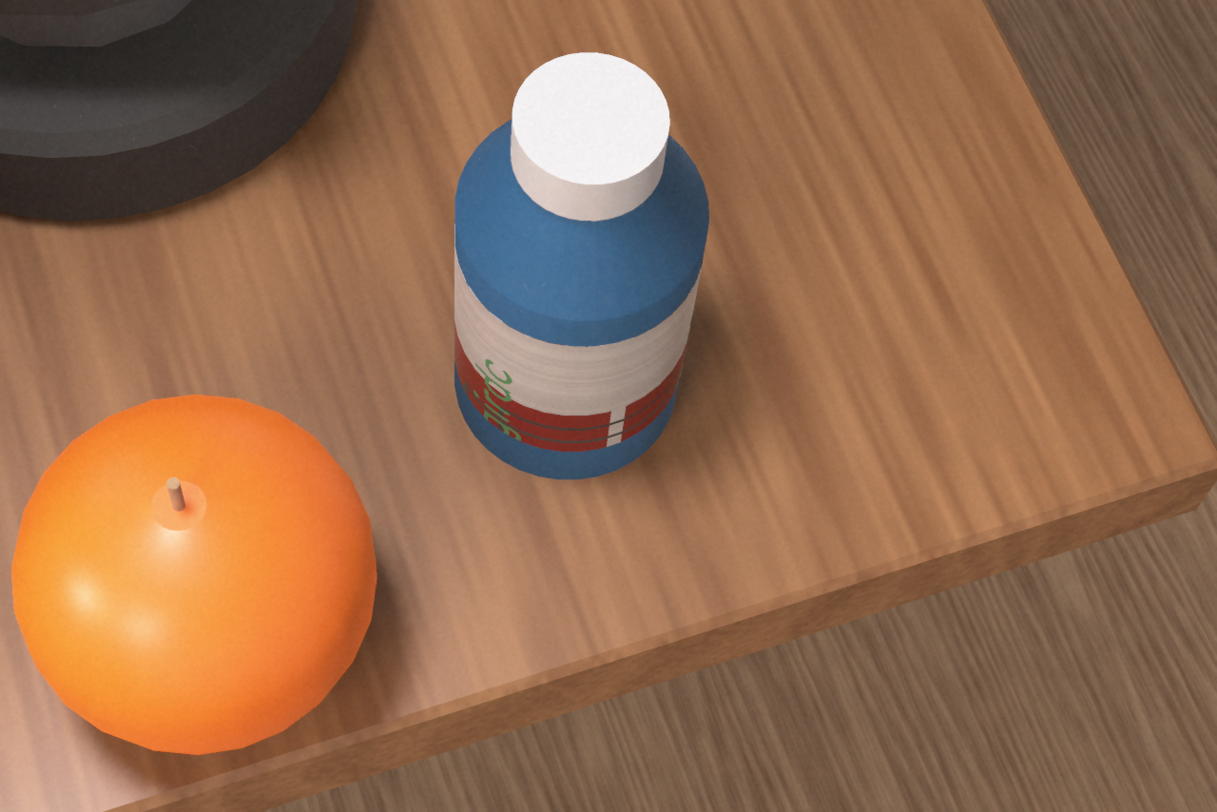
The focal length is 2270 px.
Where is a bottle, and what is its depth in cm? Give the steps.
Location: (576, 271)
Edges: (454, 266), (701, 266)
Apparent size = 701 - 454 = 247 px
Physical size ≈ 5.0 cm
Depth = focal length * physical size / apparent size = 2270 * 5.0 / 247 = 46.0 cm
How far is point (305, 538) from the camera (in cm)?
44.0
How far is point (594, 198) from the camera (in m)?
0.428
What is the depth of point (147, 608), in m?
0.429
